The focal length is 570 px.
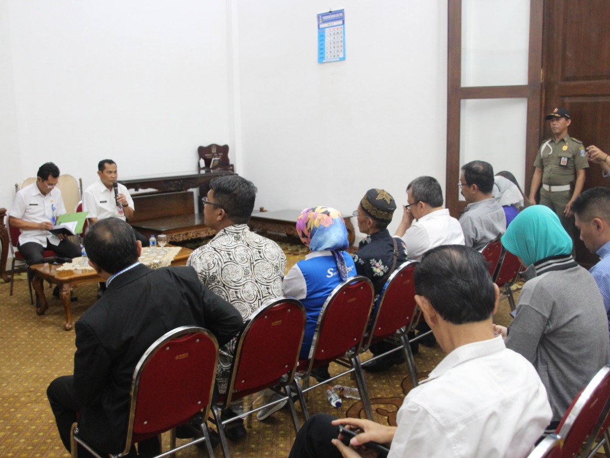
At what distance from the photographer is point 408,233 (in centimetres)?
355

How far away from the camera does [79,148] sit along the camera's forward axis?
267 inches

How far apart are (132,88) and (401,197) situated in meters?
3.64

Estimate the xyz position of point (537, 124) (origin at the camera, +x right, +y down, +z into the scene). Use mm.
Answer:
(2220, -992, 5499)

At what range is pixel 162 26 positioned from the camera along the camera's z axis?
7.44m

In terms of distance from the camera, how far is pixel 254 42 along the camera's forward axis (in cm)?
795

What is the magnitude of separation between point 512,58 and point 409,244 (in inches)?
122

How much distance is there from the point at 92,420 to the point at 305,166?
5.95 meters

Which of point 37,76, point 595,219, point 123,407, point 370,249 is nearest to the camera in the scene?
point 123,407

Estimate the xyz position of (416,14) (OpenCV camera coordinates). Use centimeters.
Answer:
(123, -236, 632)

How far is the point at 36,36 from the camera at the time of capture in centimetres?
630

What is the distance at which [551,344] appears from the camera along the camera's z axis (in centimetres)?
199

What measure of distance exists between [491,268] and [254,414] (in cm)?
174

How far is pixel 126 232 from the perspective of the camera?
2.09 metres

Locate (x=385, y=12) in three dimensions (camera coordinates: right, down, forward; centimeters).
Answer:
(92, -247, 658)

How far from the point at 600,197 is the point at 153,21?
252 inches

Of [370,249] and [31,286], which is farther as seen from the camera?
[31,286]

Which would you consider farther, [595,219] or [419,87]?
[419,87]

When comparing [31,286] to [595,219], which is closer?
[595,219]

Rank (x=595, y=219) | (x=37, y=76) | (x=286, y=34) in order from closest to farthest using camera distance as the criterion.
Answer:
(x=595, y=219) → (x=37, y=76) → (x=286, y=34)

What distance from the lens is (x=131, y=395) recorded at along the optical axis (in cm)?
188

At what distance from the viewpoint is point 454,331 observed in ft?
4.56

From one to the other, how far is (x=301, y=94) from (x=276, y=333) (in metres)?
5.67
